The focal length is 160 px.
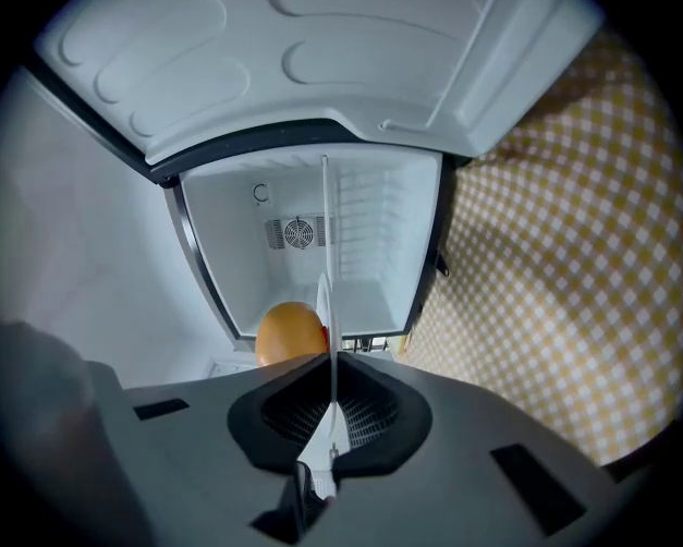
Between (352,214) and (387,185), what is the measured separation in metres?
0.12

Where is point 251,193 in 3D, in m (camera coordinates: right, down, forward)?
(-0.237, -0.211, 0.375)

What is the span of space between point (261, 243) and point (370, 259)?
1.092 ft

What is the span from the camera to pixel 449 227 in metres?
0.28

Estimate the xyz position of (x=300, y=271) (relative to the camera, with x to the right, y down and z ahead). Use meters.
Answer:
(-0.132, -0.005, 0.514)

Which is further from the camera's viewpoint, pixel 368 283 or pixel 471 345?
pixel 368 283

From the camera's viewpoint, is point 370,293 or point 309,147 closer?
point 309,147

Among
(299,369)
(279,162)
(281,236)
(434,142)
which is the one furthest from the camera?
(281,236)

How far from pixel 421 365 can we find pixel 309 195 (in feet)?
1.77

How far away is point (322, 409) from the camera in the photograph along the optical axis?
9.6 centimetres

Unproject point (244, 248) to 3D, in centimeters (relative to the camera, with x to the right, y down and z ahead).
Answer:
(-24.7, -6.2, 38.2)

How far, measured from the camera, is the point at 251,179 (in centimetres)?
35.3

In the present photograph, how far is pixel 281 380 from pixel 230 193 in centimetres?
38.8

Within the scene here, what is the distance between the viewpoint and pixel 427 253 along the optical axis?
11.47 inches

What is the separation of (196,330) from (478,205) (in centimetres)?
253.0

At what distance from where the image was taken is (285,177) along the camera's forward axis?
366 mm

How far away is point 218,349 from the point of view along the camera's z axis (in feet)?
5.42

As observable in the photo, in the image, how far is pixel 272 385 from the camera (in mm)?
62

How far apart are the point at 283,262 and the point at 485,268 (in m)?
0.49

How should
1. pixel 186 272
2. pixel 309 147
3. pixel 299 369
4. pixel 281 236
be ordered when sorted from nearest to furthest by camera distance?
pixel 299 369 → pixel 309 147 → pixel 281 236 → pixel 186 272

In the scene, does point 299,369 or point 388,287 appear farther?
point 388,287

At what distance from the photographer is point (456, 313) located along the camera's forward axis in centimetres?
27.1

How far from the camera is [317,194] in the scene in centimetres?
39.7
